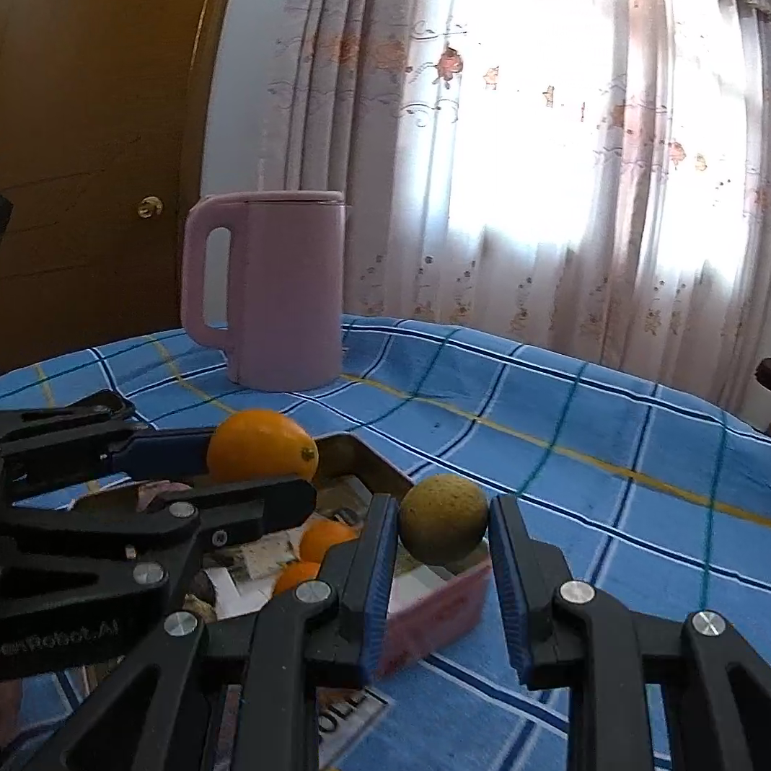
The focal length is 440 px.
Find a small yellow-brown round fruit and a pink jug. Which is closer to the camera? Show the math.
Small yellow-brown round fruit: pixel (443, 509), depth: about 11.4 cm
Pink jug: pixel (280, 340), depth: about 44.3 cm
Depths: 11.4 < 44.3
Closer: small yellow-brown round fruit
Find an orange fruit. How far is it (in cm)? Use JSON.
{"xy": [252, 444], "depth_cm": 13.3}
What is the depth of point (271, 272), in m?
0.417
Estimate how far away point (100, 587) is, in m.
0.061
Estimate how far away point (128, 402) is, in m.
0.367
